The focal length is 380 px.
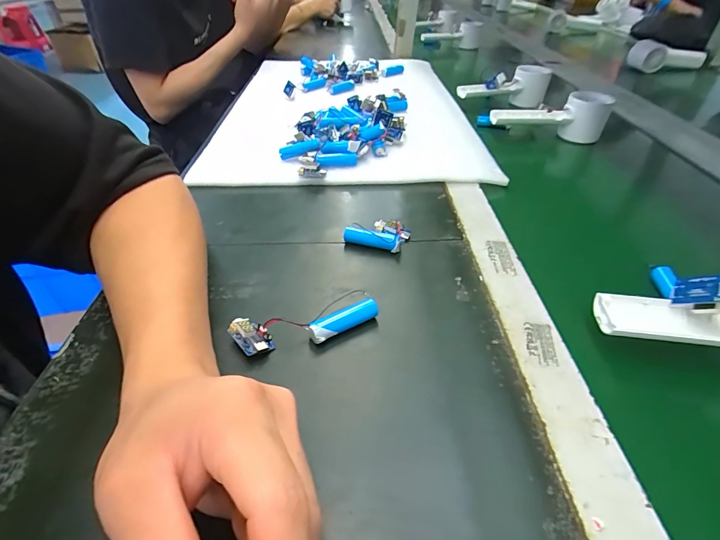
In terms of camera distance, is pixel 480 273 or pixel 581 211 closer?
pixel 480 273

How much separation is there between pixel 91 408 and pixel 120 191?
149 millimetres

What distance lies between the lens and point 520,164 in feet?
1.974

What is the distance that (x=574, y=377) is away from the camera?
0.239 m

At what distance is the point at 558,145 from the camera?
1.867ft

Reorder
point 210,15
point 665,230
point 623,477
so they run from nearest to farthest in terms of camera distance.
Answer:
point 623,477, point 665,230, point 210,15

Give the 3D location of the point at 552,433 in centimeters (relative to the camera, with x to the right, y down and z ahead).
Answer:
(10.7, 9.1, 21.1)

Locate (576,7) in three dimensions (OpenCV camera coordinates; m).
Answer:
(1.232, -1.494, 2.169)

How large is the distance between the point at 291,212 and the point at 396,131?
0.637 feet

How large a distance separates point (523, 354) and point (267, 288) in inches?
7.58

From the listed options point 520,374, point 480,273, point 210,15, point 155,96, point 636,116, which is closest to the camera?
point 520,374

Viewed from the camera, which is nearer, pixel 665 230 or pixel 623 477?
pixel 623 477

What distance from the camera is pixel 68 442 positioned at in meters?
0.209

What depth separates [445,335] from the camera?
0.266m

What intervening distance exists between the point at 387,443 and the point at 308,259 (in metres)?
0.172

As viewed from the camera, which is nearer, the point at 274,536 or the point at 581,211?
the point at 274,536

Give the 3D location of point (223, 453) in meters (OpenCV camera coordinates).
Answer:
(-0.045, 0.060, 0.124)

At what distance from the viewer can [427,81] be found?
752mm

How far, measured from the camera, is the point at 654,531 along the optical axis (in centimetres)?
17.7

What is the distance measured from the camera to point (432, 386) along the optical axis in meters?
0.239

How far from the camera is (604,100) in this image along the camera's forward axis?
518mm

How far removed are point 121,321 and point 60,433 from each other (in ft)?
0.219

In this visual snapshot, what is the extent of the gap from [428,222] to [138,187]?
0.817 feet
